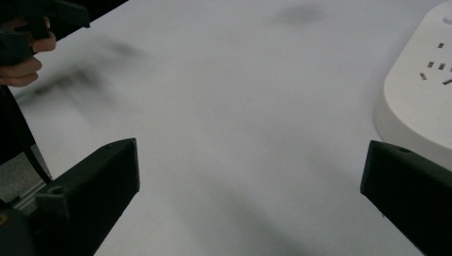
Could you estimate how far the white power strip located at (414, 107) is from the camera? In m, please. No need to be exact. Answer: About 0.15m from the camera.
